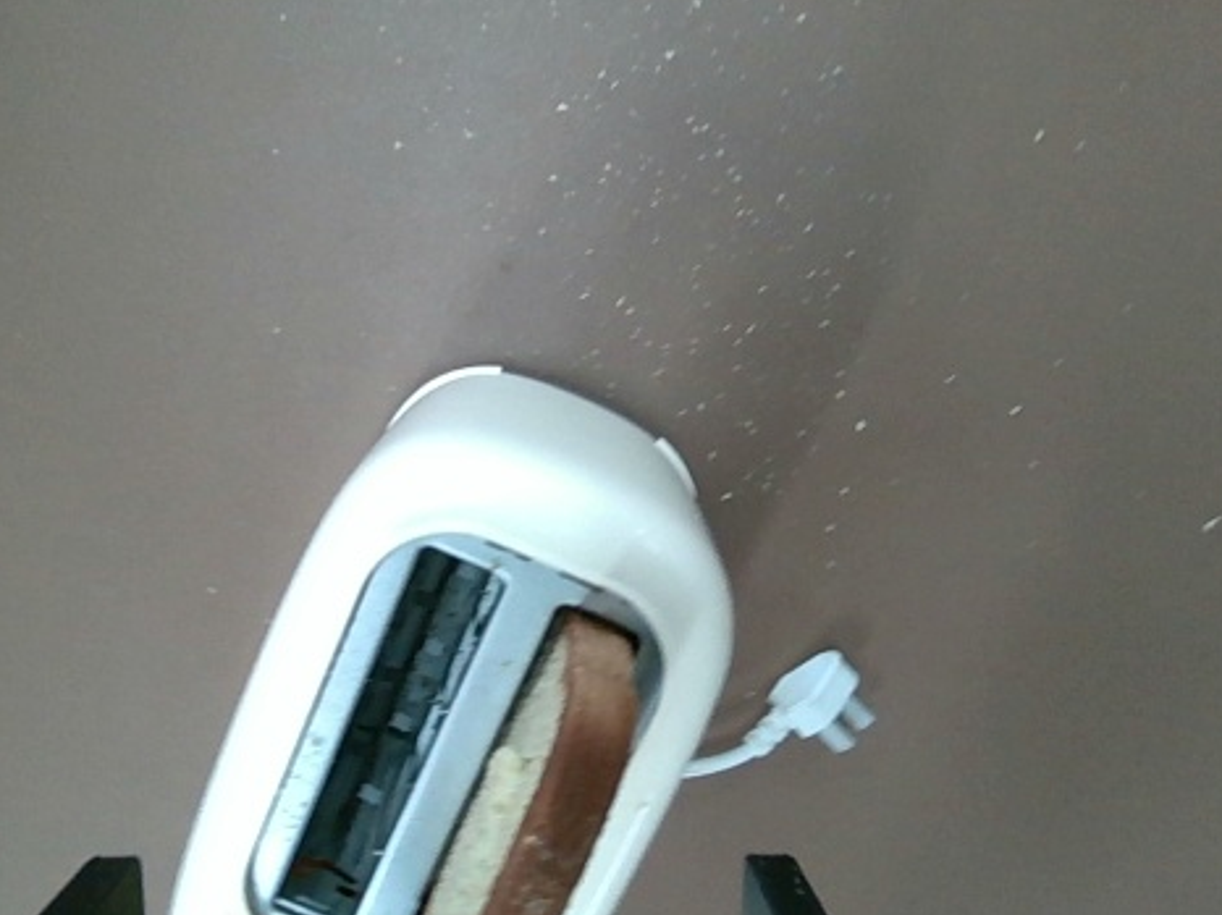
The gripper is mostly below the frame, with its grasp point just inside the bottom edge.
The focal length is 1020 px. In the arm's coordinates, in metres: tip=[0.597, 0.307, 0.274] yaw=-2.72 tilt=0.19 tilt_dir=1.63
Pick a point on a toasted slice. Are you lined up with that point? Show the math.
Toasted slice: pixel (528, 832)
Where the gripper would land: (503, 603)
Error right in the image ≈ 0.009 m
Error up in the image ≈ -0.033 m
Image right, in the arm's axes = (cos(yaw), sin(yaw)) = (cos(-2.72), sin(-2.72)) = (-0.912, -0.409)
Image up, in the arm's axes = (-sin(yaw), cos(yaw)) = (0.409, -0.912)
Move = error right · image right + error up · image up = 0.009 · (-0.912, -0.409) + (-0.033) · (0.409, -0.912) = (-0.022, 0.026) m
Goal = tip + move = (0.597, 0.307) + (-0.022, 0.026) = (0.575, 0.333) m
Distance to move = √((-0.022)² + 0.026²) = 0.034 m
Lined up (within 0.02 m)? 0.034 ≥ 0.02, so no
